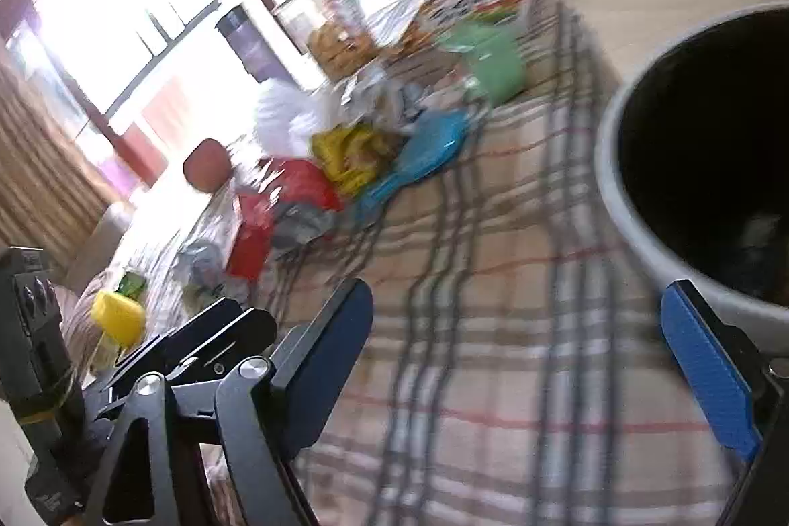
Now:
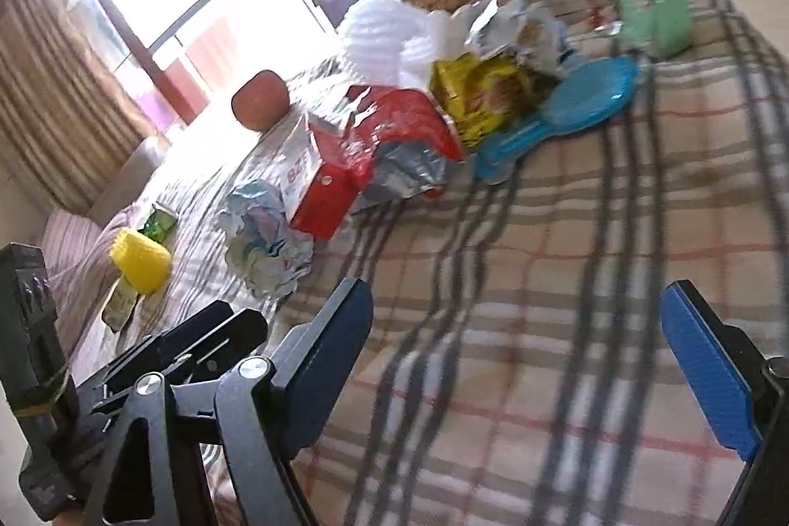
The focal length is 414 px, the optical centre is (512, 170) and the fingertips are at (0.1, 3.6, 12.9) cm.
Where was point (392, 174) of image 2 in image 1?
[294, 226]
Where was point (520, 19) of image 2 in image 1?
[373, 91]
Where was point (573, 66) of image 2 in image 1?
[423, 123]
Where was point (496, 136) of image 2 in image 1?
[370, 187]
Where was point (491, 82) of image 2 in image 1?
[356, 146]
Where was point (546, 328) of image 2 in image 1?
[388, 332]
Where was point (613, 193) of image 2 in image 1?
[445, 226]
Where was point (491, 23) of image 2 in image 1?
[352, 98]
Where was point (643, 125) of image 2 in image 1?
[468, 168]
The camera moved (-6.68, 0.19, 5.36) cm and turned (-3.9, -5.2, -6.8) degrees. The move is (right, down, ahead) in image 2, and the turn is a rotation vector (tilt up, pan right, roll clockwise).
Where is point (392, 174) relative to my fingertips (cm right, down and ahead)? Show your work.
In image 1: (294, 226)
Lens distortion: too large to triangulate
Depth ≈ 22.5 cm
Right of the camera ≈ -6.7 cm
Down from the camera ≈ 0.2 cm
Offset = (right, down, depth) − fingertips = (-6.7, 0.2, 22.5) − (0.1, 3.6, 12.9) = (-6.8, -3.4, 9.6) cm
Between the fingers? no
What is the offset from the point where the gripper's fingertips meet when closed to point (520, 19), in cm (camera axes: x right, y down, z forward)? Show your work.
In image 1: (373, 91)
Lens distortion: too large to triangulate
Depth ≈ 21.9 cm
Right of the camera ≈ 0.4 cm
Down from the camera ≈ -8.4 cm
Offset = (right, down, depth) − fingertips = (0.4, -8.4, 21.9) − (0.1, 3.6, 12.9) = (0.3, -12.0, 9.0) cm
Between the fingers? no
